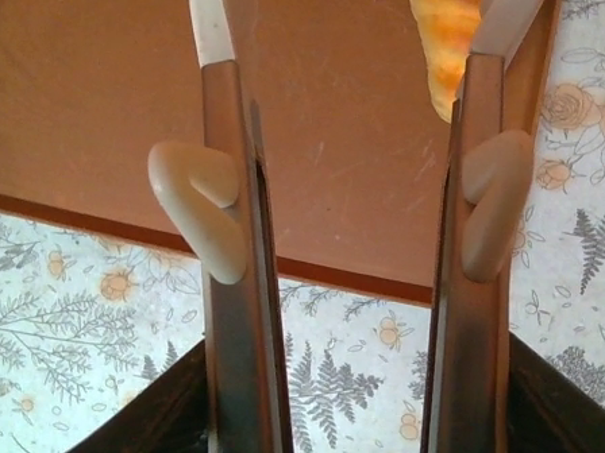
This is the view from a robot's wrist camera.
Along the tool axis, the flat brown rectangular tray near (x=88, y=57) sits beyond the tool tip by 10.6 inches.
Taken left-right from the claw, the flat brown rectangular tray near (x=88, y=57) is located 6.7 inches left.
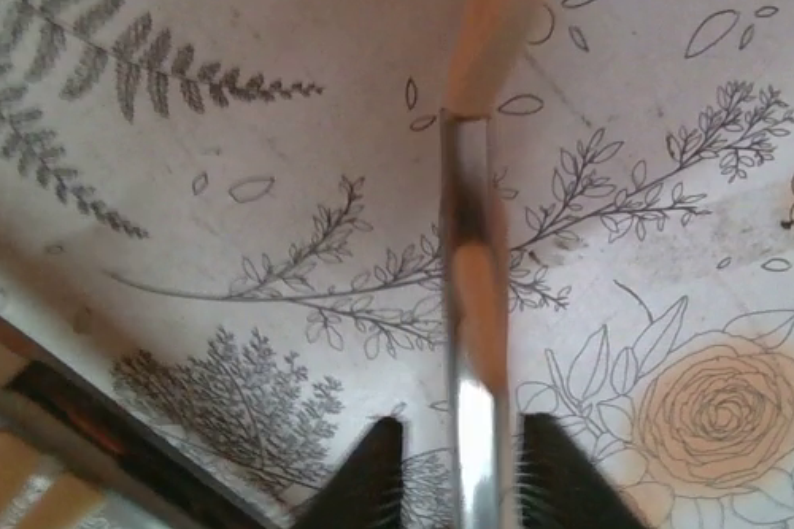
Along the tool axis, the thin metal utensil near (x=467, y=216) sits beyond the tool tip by 1.3 inches.
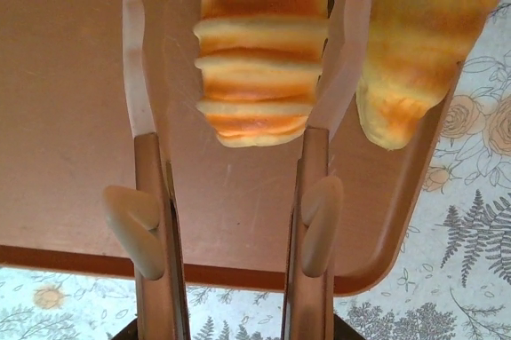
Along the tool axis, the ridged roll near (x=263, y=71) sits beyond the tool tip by 4.0 inches.
